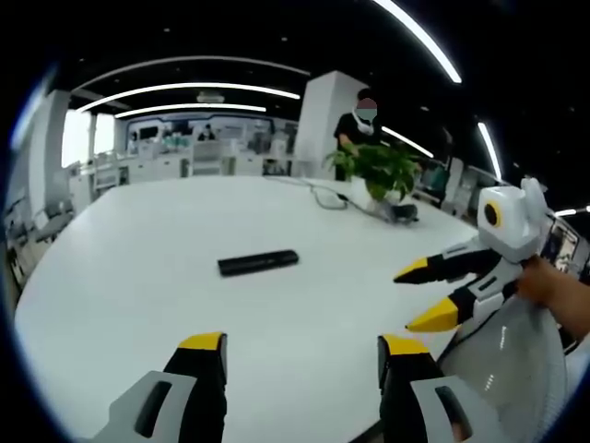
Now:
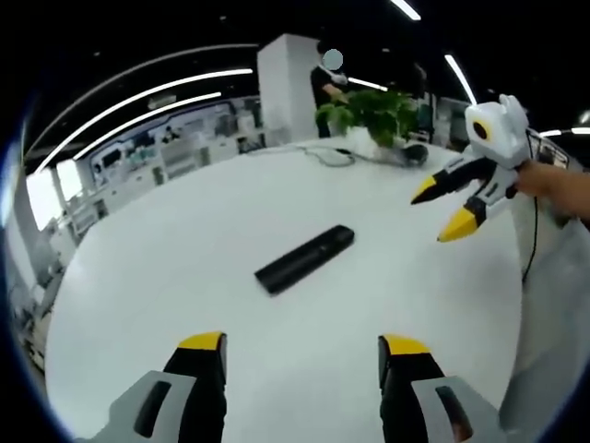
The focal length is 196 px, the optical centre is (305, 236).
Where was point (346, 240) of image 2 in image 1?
[288, 261]
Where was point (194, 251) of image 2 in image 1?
[187, 236]
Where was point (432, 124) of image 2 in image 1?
[445, 189]
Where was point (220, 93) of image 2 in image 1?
[265, 109]
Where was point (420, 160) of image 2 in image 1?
[408, 218]
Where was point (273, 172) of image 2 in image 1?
[273, 198]
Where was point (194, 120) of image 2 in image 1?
[234, 126]
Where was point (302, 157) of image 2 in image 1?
[306, 193]
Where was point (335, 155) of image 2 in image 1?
[333, 198]
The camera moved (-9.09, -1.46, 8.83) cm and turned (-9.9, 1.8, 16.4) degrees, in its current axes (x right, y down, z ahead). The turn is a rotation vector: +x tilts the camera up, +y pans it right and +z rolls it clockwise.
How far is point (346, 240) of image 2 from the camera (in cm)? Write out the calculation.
Same point in image 1: (288, 261)
Lens distortion: small
Corrected for the turn = (288, 261) rotated by (9.9, -1.8, -16.4) degrees = (285, 232)
Shift in x = 285 - 346 = -61 px
Pixels from centre = 285 - 305 = -20 px
Depth = (focal length × move right - pixels from centre × move ahead) / shift = (196 × (-9.09) - (-20) × 8.83) / (-61) = (-1781.64 - (-176.6)) / (-61) = -1605.04 / (-61) = 26.3 cm
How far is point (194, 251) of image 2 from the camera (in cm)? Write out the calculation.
Same point in image 1: (187, 236)
Lens distortion: too large to triangulate
Depth ≈ 28.9 cm
